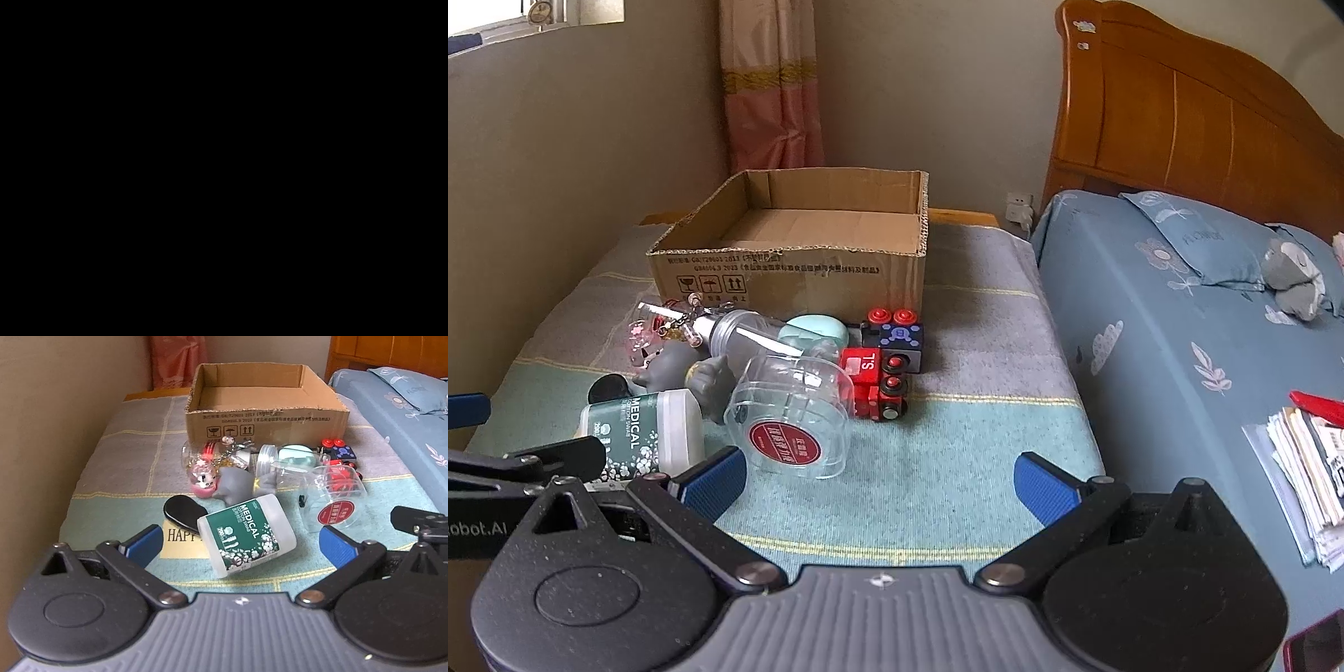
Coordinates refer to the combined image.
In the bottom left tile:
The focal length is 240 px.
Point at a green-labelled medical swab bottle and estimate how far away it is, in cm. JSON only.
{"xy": [247, 537], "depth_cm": 21.7}
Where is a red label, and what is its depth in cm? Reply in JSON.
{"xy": [334, 505], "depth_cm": 23.9}
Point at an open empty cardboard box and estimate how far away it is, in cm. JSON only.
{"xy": [264, 415], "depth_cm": 33.2}
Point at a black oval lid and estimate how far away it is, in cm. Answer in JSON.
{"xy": [183, 513], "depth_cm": 27.4}
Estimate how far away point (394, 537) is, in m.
0.261
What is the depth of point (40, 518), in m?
0.274
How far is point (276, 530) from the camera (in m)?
0.225
